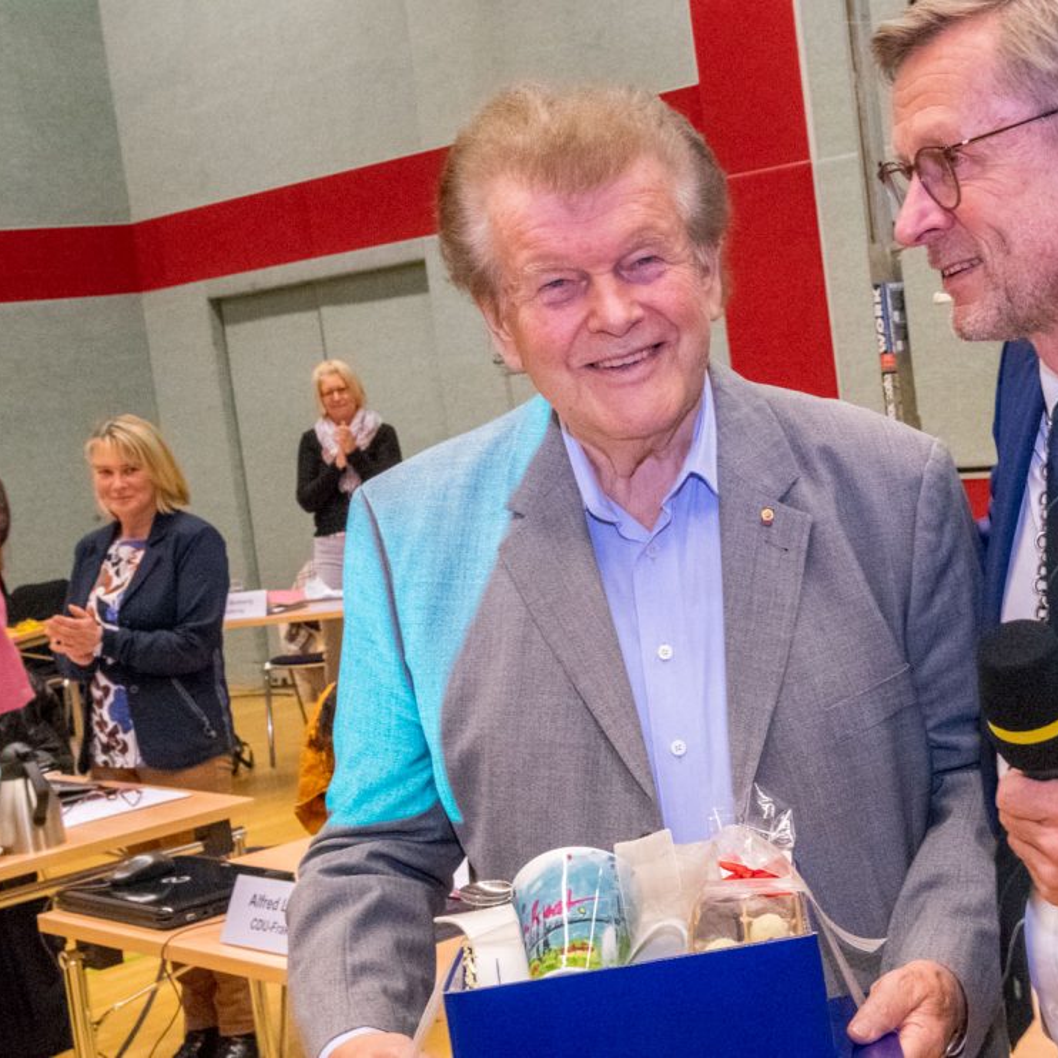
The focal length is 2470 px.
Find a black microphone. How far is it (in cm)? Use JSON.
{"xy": [1035, 720], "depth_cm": 160.0}
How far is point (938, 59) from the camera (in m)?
1.942
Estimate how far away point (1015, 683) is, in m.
1.575
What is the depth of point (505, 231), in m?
1.879
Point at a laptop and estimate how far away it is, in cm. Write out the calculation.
Location: (158, 894)
Endpoints: (59, 906), (251, 871)
Size in pixels = √((251 − 59)² + (906 − 871)²) = 195 px
Real size ≈ 28.5 cm
Distance from the camera = focal length × real size / size in pixels = 2470 × 28.5 / 195 = 361.0 cm
